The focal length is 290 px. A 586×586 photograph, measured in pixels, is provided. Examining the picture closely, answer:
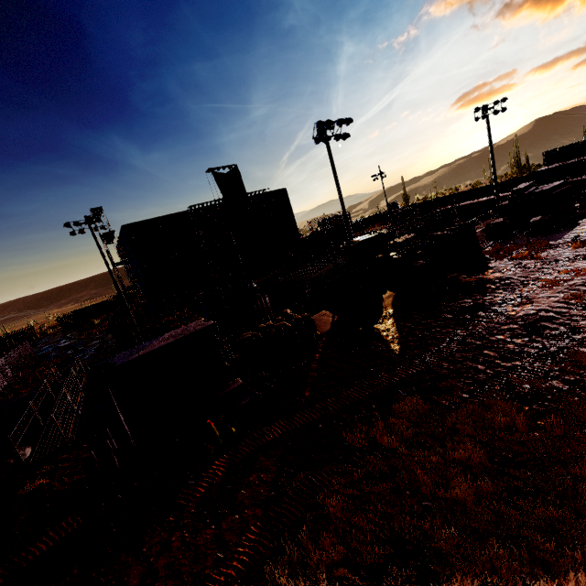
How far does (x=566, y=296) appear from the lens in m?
12.0

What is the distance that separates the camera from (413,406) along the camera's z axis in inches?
332

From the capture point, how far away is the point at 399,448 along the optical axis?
7.27 metres

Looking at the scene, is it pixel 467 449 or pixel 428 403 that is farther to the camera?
pixel 428 403

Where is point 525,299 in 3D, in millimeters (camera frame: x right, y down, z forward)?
(10212, 302, 12891)

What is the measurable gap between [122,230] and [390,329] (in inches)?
1375

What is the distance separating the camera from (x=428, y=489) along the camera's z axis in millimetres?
5992

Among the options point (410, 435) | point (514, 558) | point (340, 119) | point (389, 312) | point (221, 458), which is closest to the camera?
point (514, 558)

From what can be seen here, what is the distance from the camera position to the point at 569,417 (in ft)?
22.3

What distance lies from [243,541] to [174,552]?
1.64 meters

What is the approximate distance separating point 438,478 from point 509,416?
253 cm

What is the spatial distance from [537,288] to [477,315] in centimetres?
355

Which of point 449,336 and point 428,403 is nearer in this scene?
point 428,403

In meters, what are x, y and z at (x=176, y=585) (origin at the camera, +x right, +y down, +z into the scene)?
(-2.33, 5.84, 5.85)

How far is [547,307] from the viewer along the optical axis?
37.7 ft

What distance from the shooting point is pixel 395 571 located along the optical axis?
501 cm

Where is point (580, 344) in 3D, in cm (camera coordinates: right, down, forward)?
(890, 160, 909)

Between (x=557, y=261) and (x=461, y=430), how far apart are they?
14340mm

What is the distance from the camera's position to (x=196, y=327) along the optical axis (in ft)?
42.6

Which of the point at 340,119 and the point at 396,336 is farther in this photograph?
the point at 340,119

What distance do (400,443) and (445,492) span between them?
160cm

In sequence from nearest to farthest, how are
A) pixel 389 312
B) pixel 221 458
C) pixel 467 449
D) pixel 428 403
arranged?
1. pixel 467 449
2. pixel 428 403
3. pixel 221 458
4. pixel 389 312

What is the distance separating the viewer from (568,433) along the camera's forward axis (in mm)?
6461
